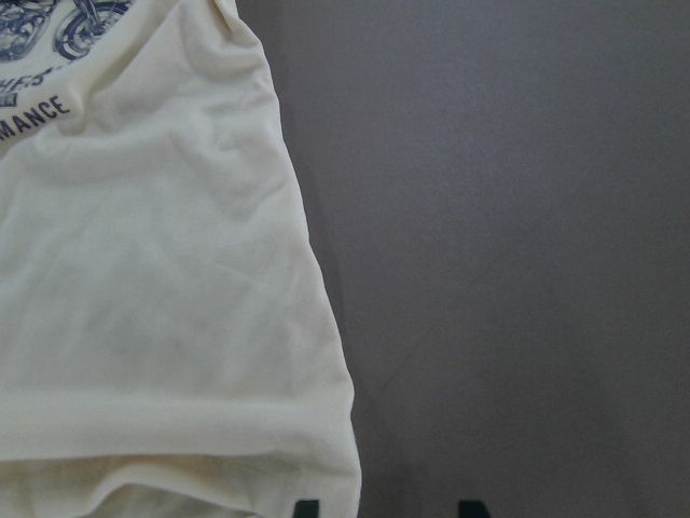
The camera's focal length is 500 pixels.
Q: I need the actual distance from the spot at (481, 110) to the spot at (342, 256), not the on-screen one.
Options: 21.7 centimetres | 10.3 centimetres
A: 10.3 centimetres
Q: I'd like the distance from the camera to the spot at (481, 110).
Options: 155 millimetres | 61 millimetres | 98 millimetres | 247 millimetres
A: 247 millimetres
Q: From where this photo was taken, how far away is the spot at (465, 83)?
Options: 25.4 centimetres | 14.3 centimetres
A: 25.4 centimetres
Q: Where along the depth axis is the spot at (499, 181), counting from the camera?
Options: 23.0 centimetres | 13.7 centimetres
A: 23.0 centimetres
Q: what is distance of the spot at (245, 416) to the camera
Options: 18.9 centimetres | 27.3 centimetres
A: 18.9 centimetres
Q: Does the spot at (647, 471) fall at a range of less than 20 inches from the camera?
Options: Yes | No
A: Yes
